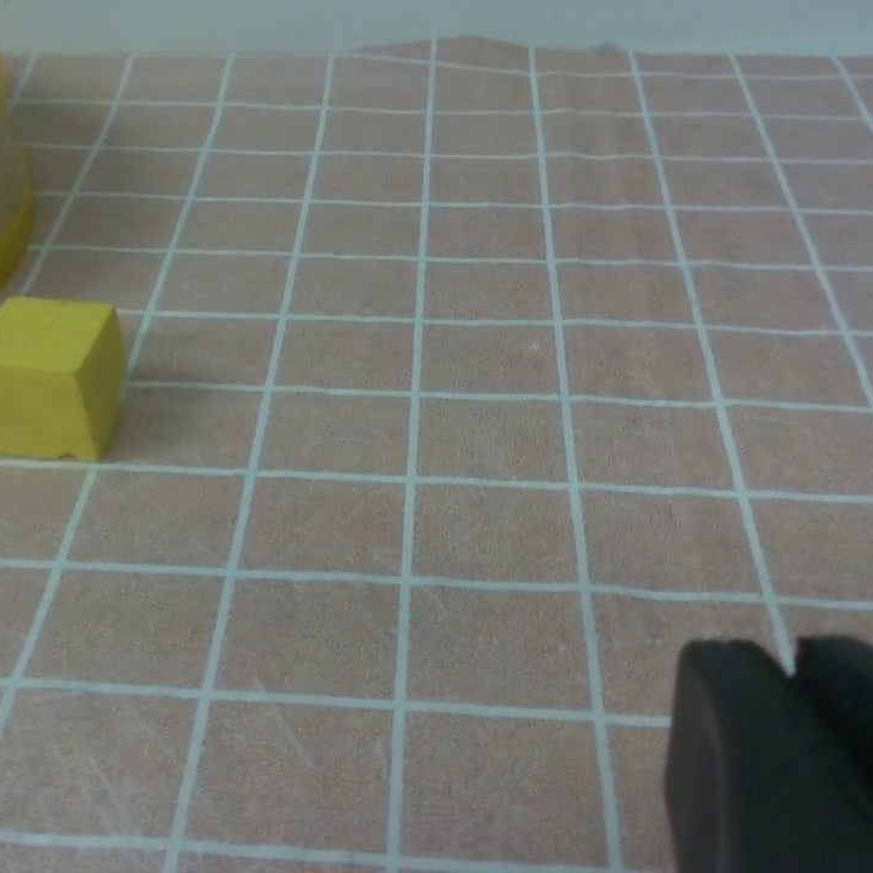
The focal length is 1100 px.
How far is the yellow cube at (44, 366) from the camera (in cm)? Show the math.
Physical size ≈ 4.8 cm
Opposite edges: (38, 457), (50, 300)
Apparent size = √((50 − 38)² + (457 − 300)²) = 157 px
Distance = focal length × physical size / apparent size = 1100 × 4.8 / 157 = 33.6 cm
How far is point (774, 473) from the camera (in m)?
0.321
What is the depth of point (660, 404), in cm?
34.5
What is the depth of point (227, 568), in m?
0.303
